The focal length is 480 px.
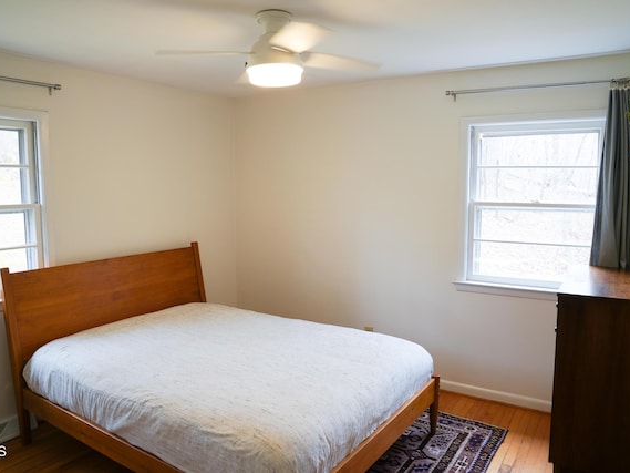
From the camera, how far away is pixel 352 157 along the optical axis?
4014mm

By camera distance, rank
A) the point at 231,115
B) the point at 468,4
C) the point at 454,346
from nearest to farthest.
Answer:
the point at 468,4 → the point at 454,346 → the point at 231,115

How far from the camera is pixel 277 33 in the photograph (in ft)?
7.40

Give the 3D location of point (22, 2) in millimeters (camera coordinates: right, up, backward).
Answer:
(-1323, 1058, -2191)

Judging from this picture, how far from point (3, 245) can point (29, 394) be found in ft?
3.21

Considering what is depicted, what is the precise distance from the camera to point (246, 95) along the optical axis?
14.7 feet

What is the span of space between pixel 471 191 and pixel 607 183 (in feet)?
2.98

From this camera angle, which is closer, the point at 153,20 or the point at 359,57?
the point at 153,20

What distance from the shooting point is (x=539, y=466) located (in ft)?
8.96

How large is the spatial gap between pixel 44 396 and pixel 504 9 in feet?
10.6

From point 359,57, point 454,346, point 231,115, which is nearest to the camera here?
point 359,57

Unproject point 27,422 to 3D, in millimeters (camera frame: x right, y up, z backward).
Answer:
(-1804, -1166, -3032)

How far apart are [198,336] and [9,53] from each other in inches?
84.4

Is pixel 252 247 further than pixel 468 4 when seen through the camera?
Yes

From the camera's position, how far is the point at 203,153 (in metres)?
4.38

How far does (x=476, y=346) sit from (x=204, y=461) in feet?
7.66

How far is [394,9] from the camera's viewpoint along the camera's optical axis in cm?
223

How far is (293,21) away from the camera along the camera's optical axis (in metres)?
2.33

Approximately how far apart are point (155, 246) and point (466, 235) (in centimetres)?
251

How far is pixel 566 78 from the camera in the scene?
10.3 ft

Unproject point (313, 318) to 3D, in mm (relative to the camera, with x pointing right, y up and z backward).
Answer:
(-10, -748, -4360)

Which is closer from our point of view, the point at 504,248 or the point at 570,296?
the point at 570,296

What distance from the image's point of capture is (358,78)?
374 cm
